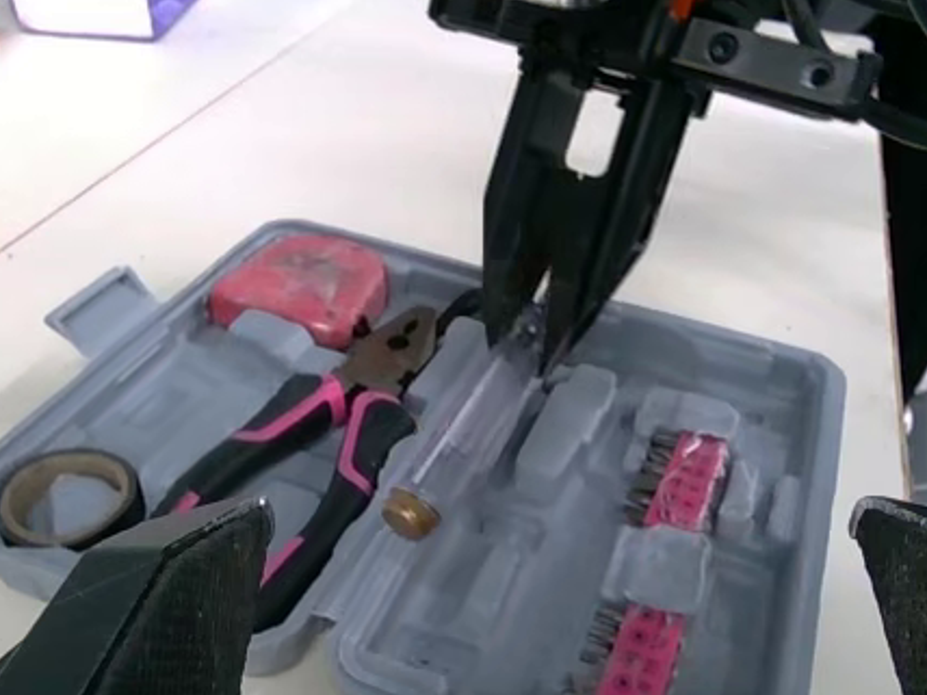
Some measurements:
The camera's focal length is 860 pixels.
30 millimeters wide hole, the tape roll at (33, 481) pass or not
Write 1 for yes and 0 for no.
0
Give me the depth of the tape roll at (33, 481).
262 millimeters
